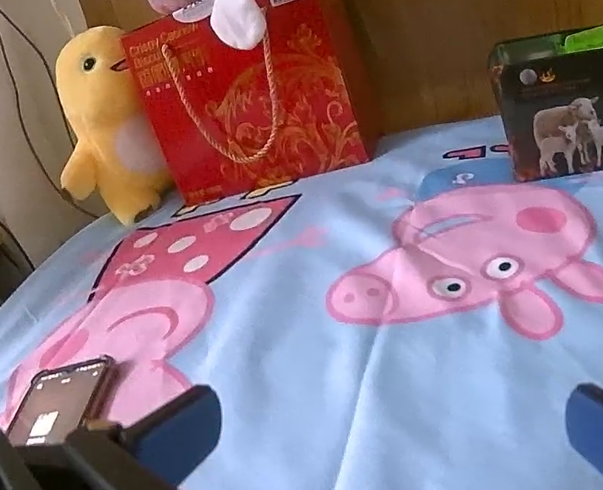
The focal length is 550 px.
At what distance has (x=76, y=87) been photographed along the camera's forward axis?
1.781ft

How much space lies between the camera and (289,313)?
0.314 meters

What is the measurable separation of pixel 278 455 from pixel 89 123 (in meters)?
0.456

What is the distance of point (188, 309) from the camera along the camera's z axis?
36.8cm

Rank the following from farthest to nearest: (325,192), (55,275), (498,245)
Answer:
(55,275) → (325,192) → (498,245)

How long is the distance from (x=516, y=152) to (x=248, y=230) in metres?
0.220

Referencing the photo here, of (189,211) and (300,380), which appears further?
(189,211)

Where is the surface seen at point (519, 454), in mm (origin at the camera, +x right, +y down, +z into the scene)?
(76, 76, 176)

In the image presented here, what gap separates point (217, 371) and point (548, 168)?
0.250 metres

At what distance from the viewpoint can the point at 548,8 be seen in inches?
18.99

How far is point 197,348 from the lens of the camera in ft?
1.044

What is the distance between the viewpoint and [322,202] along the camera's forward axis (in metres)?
0.445

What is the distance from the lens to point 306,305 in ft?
1.037

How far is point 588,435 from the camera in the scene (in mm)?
114

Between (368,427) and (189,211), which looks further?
(189,211)

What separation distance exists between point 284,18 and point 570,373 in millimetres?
387

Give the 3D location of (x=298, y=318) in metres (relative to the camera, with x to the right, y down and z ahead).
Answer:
(-0.002, 0.041, 0.307)

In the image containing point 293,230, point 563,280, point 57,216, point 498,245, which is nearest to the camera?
point 563,280

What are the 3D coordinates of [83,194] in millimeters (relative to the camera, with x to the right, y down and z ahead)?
(-248, -57, 588)

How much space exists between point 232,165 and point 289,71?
0.375 ft

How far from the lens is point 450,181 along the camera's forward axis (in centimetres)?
39.2

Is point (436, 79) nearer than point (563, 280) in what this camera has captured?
No

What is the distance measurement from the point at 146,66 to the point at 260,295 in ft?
0.978
